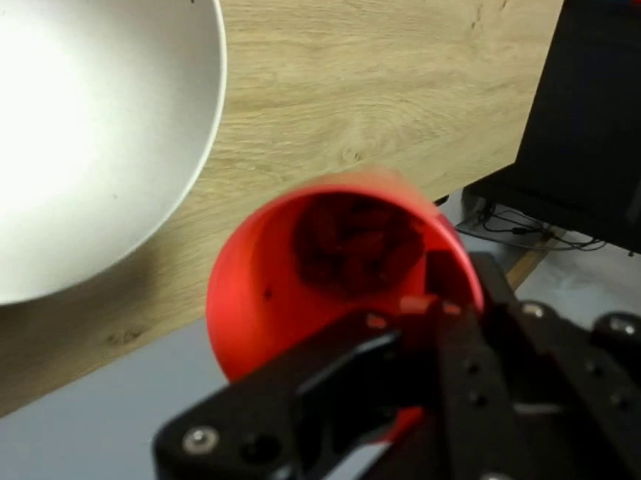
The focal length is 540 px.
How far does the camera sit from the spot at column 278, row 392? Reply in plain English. 0.097 m from the camera.
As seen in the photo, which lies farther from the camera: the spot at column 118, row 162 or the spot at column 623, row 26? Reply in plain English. The spot at column 623, row 26 sits farther back.
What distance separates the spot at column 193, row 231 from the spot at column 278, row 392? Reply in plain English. 0.257 m
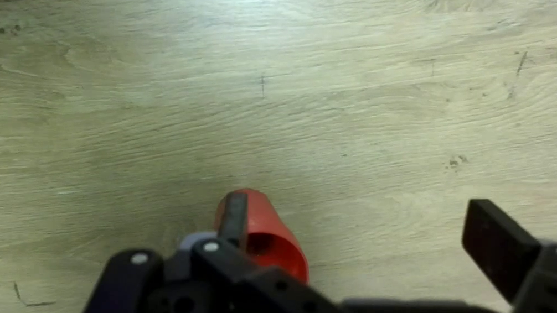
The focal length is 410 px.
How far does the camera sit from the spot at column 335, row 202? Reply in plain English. 0.389 m from the camera.
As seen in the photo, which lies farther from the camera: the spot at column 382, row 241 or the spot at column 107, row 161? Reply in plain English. The spot at column 382, row 241 sits farther back.
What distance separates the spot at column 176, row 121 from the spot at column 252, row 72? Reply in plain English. 0.077 m
